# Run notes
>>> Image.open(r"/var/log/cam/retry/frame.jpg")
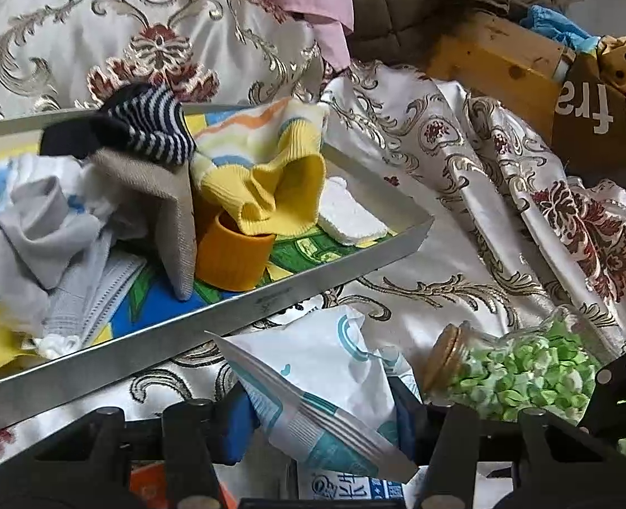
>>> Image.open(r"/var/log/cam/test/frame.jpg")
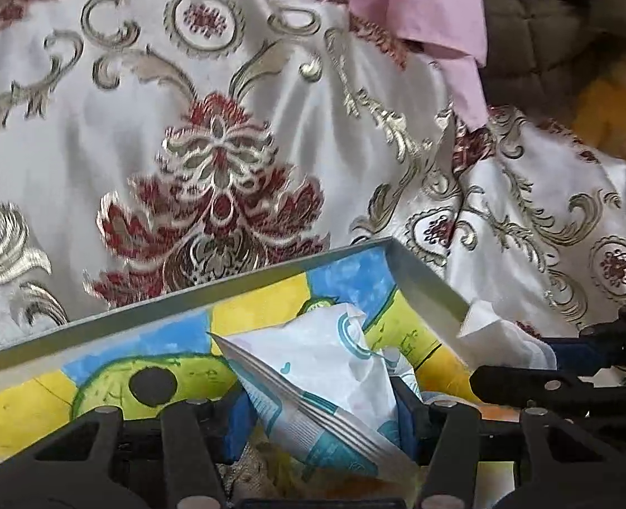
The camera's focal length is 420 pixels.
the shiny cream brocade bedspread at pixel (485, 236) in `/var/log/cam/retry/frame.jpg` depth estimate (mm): 374
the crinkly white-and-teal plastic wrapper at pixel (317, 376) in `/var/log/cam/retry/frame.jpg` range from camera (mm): 125
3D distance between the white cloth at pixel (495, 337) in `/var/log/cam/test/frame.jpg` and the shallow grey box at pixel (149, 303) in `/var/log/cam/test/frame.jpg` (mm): 172
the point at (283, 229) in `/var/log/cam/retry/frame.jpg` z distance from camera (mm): 245
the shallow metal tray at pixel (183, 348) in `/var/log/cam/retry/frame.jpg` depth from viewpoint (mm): 196
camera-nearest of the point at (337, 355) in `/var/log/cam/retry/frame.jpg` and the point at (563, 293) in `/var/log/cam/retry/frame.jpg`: point at (337, 355) in `/var/log/cam/retry/frame.jpg`
